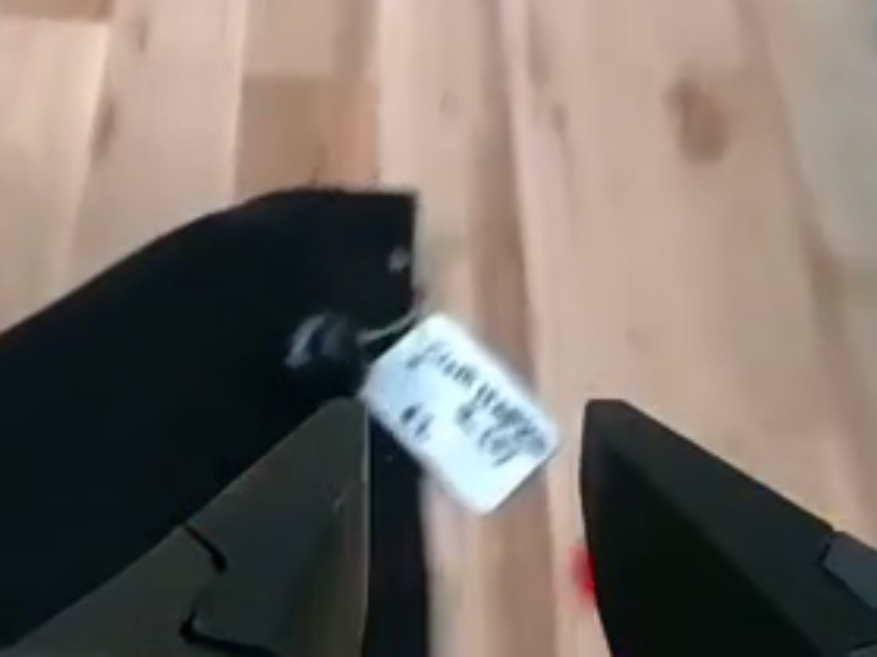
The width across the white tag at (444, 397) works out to four centimetres.
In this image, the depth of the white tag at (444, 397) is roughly twenty-eight centimetres.
